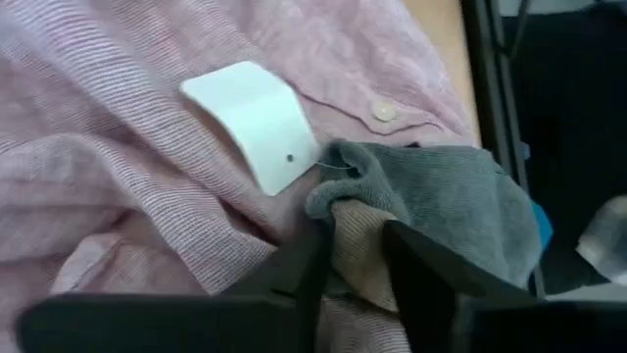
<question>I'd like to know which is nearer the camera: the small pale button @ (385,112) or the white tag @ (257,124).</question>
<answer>The white tag.</answer>
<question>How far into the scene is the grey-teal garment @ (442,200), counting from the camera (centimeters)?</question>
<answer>12.5 cm.</answer>
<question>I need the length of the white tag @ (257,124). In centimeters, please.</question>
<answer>5.0 cm.</answer>
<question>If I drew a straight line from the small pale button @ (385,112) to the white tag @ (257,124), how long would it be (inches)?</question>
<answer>2.8 in.</answer>
